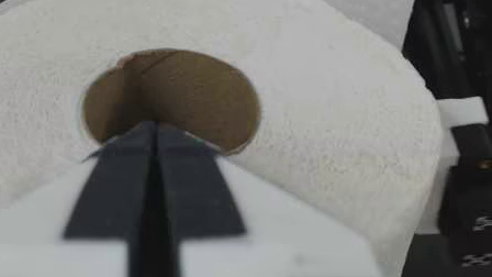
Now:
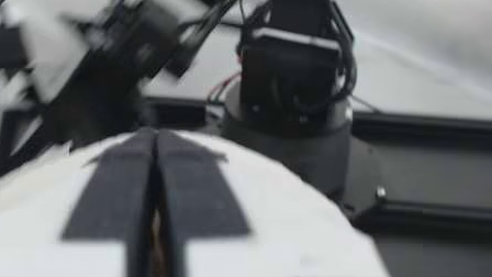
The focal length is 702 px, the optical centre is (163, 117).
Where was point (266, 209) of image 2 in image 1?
on the gripper
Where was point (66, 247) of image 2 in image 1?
on the gripper
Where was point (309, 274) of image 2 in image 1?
on the gripper
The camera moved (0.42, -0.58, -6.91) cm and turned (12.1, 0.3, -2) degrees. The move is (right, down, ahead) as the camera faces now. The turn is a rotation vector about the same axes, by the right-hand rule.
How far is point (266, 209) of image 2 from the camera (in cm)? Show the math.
Same point in image 1: it moves with the camera, so can't triangulate
Depth by eye ≈ 7.9 cm
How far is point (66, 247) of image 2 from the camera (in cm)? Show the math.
Same point in image 1: it moves with the camera, so can't triangulate
Depth by eye ≈ 7.1 cm
